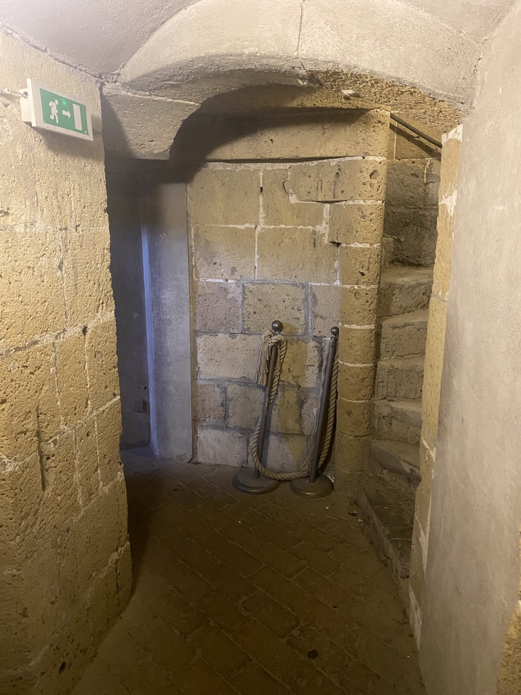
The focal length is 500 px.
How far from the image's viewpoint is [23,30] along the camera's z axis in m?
1.56

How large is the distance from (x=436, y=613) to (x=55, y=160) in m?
2.17

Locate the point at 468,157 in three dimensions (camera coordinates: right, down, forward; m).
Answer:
(0.66, -0.60, 1.59)

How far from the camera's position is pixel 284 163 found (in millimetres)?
3273

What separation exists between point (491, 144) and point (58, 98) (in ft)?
4.57

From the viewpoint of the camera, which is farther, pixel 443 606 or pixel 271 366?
pixel 271 366

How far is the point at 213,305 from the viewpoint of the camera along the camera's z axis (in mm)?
3611

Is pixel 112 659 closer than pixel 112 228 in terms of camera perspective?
Yes

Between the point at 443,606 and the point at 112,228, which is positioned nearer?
the point at 443,606

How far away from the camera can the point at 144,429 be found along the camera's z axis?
4098 millimetres

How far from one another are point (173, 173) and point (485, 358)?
264 cm

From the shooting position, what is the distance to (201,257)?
3551 millimetres

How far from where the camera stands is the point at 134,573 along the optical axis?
266 centimetres

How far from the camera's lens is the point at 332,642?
227 centimetres

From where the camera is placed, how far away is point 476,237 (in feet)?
4.95

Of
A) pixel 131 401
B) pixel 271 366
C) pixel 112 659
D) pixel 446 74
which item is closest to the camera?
pixel 446 74

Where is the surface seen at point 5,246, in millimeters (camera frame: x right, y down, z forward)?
(-803, -319, 1579)

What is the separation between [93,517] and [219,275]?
1.92 meters

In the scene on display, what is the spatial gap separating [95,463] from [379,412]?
6.26 ft

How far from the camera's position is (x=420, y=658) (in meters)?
2.13

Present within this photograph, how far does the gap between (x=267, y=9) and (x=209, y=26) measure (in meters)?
0.21

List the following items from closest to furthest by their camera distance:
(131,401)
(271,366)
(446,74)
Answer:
(446,74)
(271,366)
(131,401)

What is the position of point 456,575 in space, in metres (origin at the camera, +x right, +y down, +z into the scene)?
(0.66, 0.76, 1.69)
